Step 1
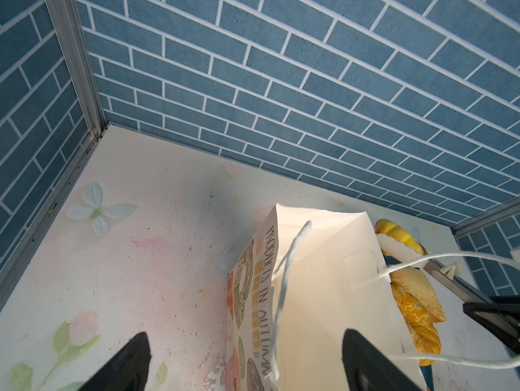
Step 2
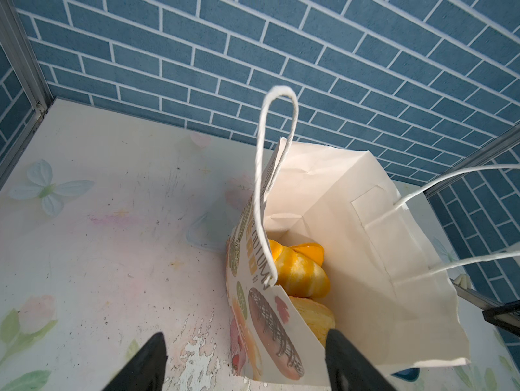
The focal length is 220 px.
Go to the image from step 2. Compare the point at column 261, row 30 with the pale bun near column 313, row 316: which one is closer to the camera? pale bun near column 313, row 316
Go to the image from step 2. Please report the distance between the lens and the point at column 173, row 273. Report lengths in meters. 0.367
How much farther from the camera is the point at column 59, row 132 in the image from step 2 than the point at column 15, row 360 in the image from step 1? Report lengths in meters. 0.161
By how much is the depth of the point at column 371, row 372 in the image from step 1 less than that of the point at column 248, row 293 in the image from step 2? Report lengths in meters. 0.117
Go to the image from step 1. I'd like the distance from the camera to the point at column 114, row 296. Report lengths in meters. 0.351
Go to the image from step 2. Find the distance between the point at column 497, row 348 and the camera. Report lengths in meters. 0.551
